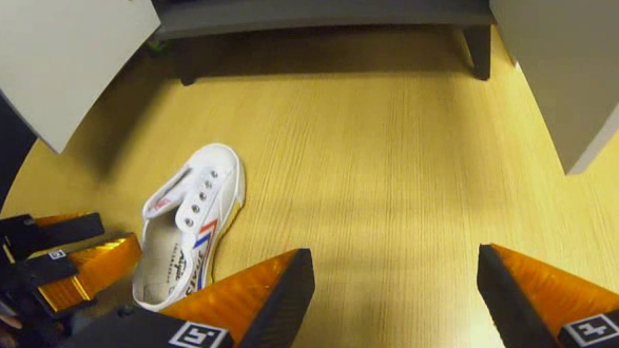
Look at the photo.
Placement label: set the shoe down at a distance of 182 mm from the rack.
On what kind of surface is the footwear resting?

A light wood-grain surface

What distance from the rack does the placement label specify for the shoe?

The placement label specifies a distance of 182 mm from the rack.

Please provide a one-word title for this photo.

Sneaker

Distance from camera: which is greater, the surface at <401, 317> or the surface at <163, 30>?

the surface at <163, 30>

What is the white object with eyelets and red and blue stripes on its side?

It is a white shoe.

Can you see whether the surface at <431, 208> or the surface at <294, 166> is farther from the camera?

the surface at <294, 166>

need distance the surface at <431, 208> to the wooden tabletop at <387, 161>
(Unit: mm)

around 82mm

